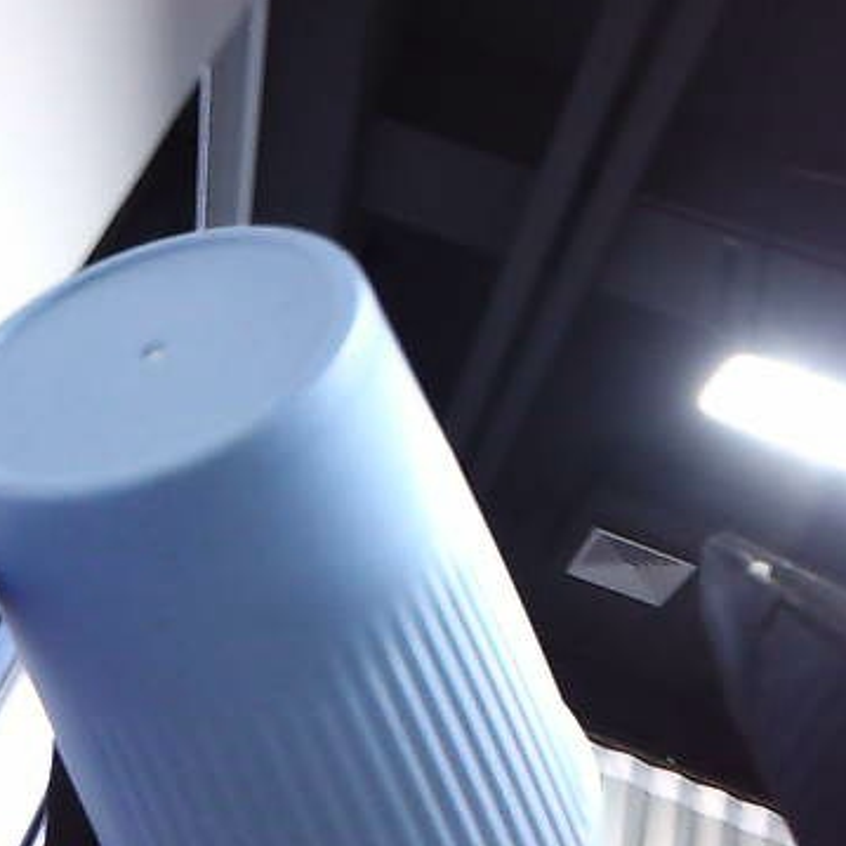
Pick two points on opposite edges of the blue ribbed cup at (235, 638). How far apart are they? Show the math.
True span ~ 5.0 cm
Endpoints: (52, 722), (483, 526)
Apparent span = sqrt((483 - 52)**2 + (722 - 526)**2) = 473 px
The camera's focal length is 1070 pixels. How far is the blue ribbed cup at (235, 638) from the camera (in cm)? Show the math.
Distance from the camera = focal length * true span / apparent span = 1070 * 5.0 / 473 = 11.3 cm
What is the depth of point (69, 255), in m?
1.666
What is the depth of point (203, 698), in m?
0.102
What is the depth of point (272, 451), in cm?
9.8
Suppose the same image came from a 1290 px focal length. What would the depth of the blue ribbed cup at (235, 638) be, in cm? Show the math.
Distance from the camera = focal length * true span / apparent span = 1290 * 5.0 / 473 = 13.6 cm
